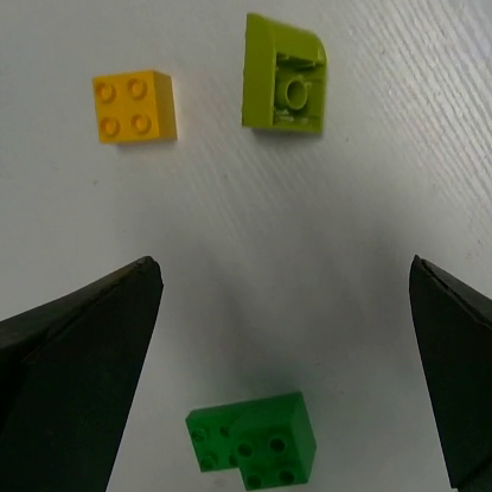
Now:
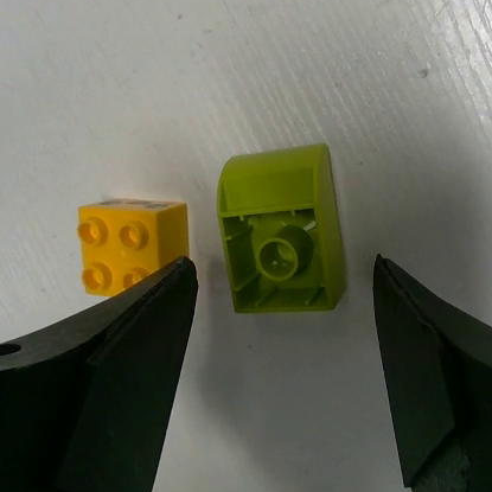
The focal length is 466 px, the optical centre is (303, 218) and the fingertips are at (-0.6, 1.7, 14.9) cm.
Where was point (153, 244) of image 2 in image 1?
[151, 95]
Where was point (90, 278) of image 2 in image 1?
[104, 128]
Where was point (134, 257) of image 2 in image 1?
[136, 107]
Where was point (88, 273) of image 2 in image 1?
[102, 124]
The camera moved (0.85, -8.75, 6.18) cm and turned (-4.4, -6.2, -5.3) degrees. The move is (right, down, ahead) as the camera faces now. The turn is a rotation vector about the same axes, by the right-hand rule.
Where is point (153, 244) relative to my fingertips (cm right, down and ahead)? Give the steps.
Same point in image 1: (151, 95)
Lens distortion: small
With the camera's turn undone = (151, 95) rotated by (4.4, 6.2, 5.3) degrees = (216, 49)
Shift in y = 49 - 244 = -195 px
Pixels from centre = 49 - 218 = -169 px
Depth = (focal length * move down - pixels from centre * move ahead) / shift = (466 * (-8.75) - (-169) * 6.18) / (-195) = (-4077.5 - (-1044.42)) / (-195) = -3033.08 / (-195) = 15.6 cm
Right of the camera = (x - centre x) * depth / focal length = (153 - 303) * 15.6 / 466 = -5.0 cm
Down from the camera = (y - centre y) * depth / focal length = (244 - 218) * 15.6 / 466 = 0.9 cm
Offset = (right, down, depth) - fingertips = (-5.0, 0.9, 15.6) - (-0.6, 1.7, 14.9) = (-4.4, -0.8, 0.7) cm
Between the fingers? maybe
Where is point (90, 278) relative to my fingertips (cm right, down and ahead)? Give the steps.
Same point in image 1: (104, 128)
Lens distortion: small
With the camera's turn undone = (104, 128) rotated by (4.4, 6.2, 5.3) degrees = (168, 79)
Shift in y = 79 - 278 = -199 px
Pixels from centre = 79 - 218 = -139 px
Depth = (focal length * move down - pixels from centre * move ahead) / shift = (466 * (-8.75) - (-139) * 6.18) / (-199) = (-4077.5 - (-859.02)) / (-199) = -3218.48 / (-199) = 16.2 cm
Right of the camera = (x - centre x) * depth / focal length = (90 - 303) * 16.2 / 466 = -7.4 cm
Down from the camera = (y - centre y) * depth / focal length = (278 - 218) * 16.2 / 466 = 2.1 cm
Offset = (right, down, depth) - fingertips = (-7.4, 2.1, 16.2) - (-0.6, 1.7, 14.9) = (-6.8, 0.4, 1.3) cm
Between the fingers? no
